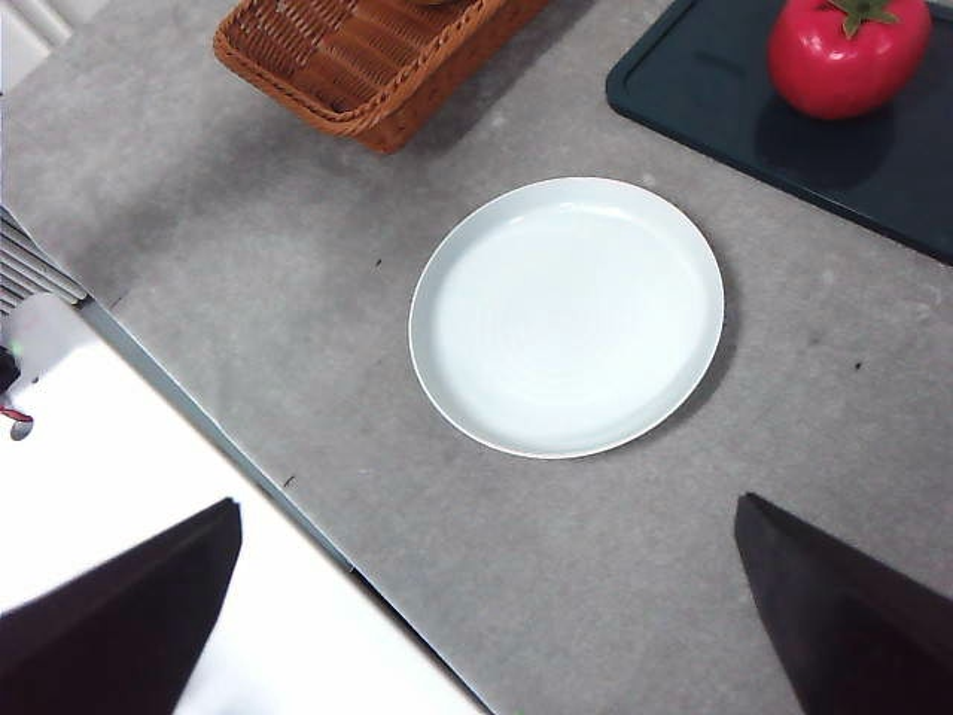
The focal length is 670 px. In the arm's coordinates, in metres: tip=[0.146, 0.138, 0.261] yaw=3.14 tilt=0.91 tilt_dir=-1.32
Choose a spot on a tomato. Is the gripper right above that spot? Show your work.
Tomato: pixel (848, 57)
Spot straight below the gripper: (633, 645)
Offset right in the image ≈ 0.148 m
Offset up in the image ≈ 0.284 m
Image right, in the arm's axes = (cos(yaw), sin(yaw)) = (cos(3.14), sin(3.14)) = (-1.000, 0.002)
Image up, in the arm's axes = (-sin(yaw), cos(yaw)) = (-0.002, -1.000)
Move = offset right * image right + offset up * image up = 0.148 * (-1.000, 0.002) + 0.284 * (-0.002, -1.000) = (-0.149, -0.284) m
Target = tip + move = (0.146, 0.138) + (-0.149, -0.284) = (-0.003, -0.146) m
Distance to move = sqrt((-0.149)^2 + (-0.284)^2) = 0.321 m
Lined up (within 0.02 m)? 0.321 >= 0.02, so no
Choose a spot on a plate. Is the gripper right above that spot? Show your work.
Plate: pixel (566, 316)
Spot straight below the gripper: (633, 645)
Offset right in the image ≈ -0.021 m
Offset up in the image ≈ 0.182 m
Image right, in the arm's axes = (cos(yaw), sin(yaw)) = (cos(3.14), sin(3.14)) = (-1.000, 0.002)
Image up, in the arm's axes = (-sin(yaw), cos(yaw)) = (-0.002, -1.000)
Move = offset right * image right + offset up * image up = -0.021 * (-1.000, 0.002) + 0.182 * (-0.002, -1.000) = (0.021, -0.182) m
Target = tip + move = (0.146, 0.138) + (0.021, -0.182) = (0.167, -0.044) m
Distance to move = sqrt(0.021^2 + (-0.182)^2) = 0.183 m
Lined up (within 0.02 m)? 0.183 >= 0.02, so no
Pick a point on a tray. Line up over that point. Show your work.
Tray: pixel (715, 90)
Spot straight below the gripper: (633, 645)
Offset right in the image ≈ 0.086 m
Offset up in the image ≈ 0.336 m
Image right, in the arm's axes = (cos(yaw), sin(yaw)) = (cos(3.14), sin(3.14)) = (-1.000, 0.002)
Image up, in the arm's axes = (-sin(yaw), cos(yaw)) = (-0.002, -1.000)
Move = offset right * image right + offset up * image up = 0.086 * (-1.000, 0.002) + 0.336 * (-0.002, -1.000) = (-0.087, -0.336) m
Target = tip + move = (0.146, 0.138) + (-0.087, -0.336) = (0.059, -0.198) m
Distance to move = sqrt((-0.087)^2 + (-0.336)^2) = 0.347 m
Lined up before moving (within 0.02 m)? 0.347 >= 0.02, so no
